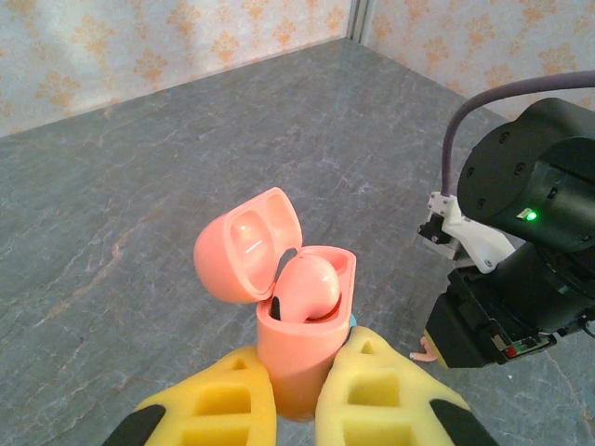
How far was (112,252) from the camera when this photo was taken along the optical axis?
38.9 cm

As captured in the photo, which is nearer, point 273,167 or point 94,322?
point 94,322

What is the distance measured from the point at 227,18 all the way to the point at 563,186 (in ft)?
2.033

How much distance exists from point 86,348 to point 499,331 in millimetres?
331

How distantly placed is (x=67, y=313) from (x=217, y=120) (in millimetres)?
347

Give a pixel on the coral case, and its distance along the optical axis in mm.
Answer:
(297, 339), 77 mm

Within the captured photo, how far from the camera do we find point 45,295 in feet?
1.147

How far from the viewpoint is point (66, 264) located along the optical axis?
375 mm

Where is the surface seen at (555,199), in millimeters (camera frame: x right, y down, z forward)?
(127, -12, 175)

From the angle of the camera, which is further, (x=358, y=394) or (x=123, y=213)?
(x=123, y=213)

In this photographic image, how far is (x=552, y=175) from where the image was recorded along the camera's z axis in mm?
173

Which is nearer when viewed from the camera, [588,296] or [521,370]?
[588,296]

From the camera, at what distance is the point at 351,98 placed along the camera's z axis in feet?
2.123

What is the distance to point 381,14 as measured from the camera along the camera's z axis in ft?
2.592

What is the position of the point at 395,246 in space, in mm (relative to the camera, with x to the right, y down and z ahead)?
(120, 27, 428)

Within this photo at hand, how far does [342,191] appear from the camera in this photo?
48.2cm

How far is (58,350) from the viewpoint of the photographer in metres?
0.317

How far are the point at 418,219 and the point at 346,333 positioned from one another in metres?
0.403
